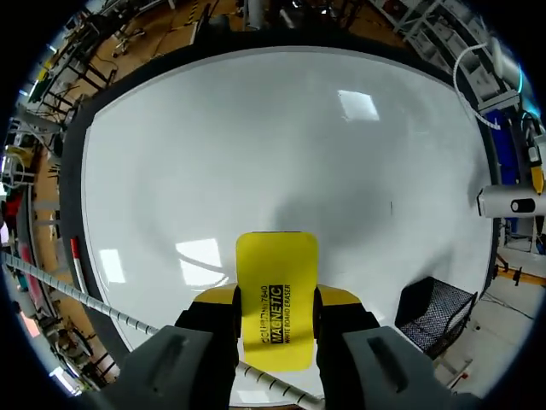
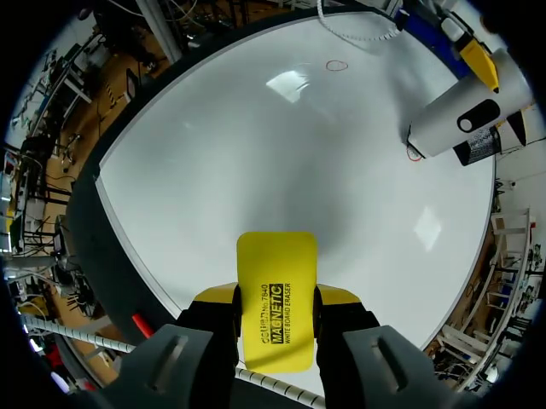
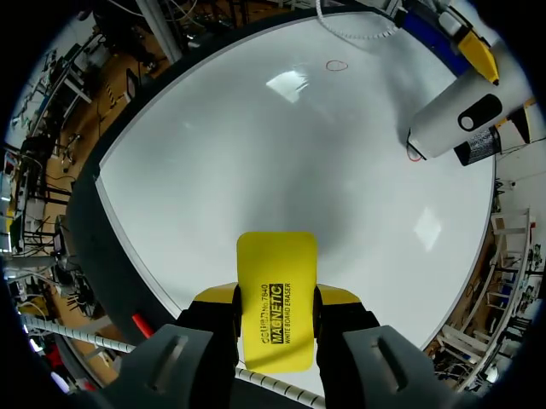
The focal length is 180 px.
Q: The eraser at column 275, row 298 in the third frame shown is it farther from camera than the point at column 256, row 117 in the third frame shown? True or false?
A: false
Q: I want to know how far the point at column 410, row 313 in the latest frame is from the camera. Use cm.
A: 15.9 cm
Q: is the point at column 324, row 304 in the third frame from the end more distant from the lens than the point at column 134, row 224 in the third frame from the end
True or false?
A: false
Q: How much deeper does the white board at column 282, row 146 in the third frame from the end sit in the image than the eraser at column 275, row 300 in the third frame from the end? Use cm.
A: 8.6 cm
